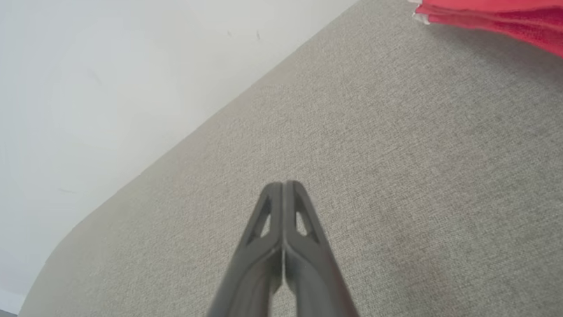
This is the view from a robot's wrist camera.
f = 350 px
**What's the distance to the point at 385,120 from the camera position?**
approx. 22.4 cm

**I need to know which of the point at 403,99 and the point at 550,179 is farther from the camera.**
the point at 403,99

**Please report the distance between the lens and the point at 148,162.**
approx. 73.2 cm

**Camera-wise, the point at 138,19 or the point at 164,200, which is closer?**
the point at 164,200

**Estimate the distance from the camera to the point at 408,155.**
approx. 19.5 cm

